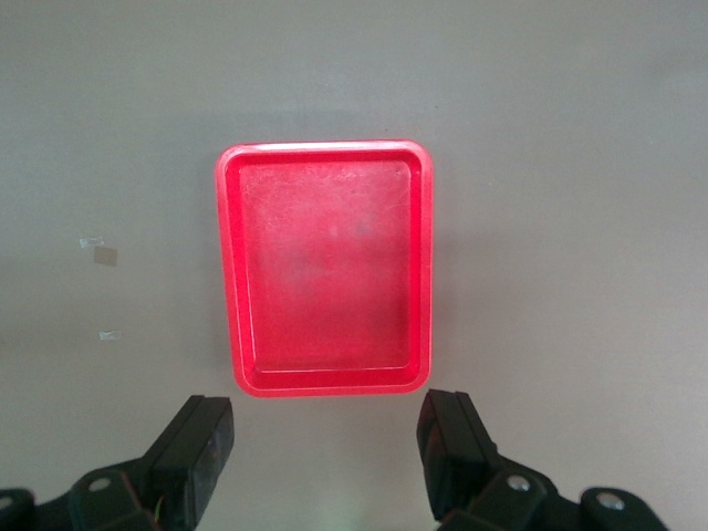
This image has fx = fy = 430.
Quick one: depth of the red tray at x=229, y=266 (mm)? The red tray at x=229, y=266 sits about 543 millimetres away.
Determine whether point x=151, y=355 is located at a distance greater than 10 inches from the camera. Yes.
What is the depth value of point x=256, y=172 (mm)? It's about 542 millimetres away.
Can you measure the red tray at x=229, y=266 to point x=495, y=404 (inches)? About 16.6 inches apart.
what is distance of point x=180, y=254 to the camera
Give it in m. Approximately 0.565 metres.
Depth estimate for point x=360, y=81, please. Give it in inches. Roughly 20.5 inches from the viewpoint.
